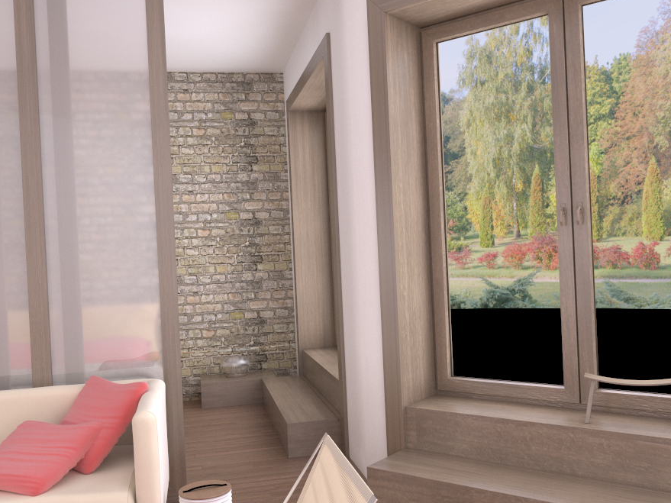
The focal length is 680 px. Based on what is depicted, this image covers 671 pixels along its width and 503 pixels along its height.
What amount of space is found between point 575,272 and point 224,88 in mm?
4305

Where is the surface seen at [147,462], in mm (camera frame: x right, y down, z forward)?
(-791, 891, 2849)

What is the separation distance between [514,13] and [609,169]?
3.43ft

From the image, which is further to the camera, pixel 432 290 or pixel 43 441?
pixel 432 290

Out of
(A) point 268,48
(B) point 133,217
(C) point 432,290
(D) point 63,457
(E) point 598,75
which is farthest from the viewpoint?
(A) point 268,48

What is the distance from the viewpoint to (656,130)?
3.39 m

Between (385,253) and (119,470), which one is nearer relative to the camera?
(119,470)

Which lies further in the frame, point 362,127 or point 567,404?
point 362,127

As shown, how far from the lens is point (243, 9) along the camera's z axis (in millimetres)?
5089

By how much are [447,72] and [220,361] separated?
12.7 feet

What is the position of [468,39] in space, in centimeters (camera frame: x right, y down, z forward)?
(79, -126, 401)

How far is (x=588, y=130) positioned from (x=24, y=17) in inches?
123

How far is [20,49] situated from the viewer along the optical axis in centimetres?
374

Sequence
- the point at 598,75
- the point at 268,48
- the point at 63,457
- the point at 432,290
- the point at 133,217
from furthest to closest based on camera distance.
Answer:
the point at 268,48 → the point at 432,290 → the point at 133,217 → the point at 598,75 → the point at 63,457

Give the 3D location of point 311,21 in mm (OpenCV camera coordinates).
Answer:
(-182, -1765, 5223)

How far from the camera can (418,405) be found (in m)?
3.92

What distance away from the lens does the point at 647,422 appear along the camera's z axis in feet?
10.9

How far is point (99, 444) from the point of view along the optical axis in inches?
123

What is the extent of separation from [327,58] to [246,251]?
2.70m

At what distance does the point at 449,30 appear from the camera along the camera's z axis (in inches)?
160

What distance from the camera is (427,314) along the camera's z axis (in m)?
4.16

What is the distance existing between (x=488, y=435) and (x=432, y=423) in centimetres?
35

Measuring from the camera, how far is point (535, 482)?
324cm
